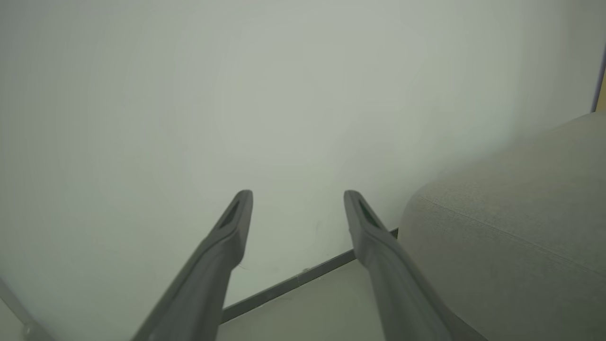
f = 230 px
Depth of point (x=246, y=146) from the viewer? (Unit: centimetres)
60.3
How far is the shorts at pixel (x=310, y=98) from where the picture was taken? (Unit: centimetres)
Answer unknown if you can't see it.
unknown
Does this frame include the wall? Write 1 for yes and 0 for no.
1
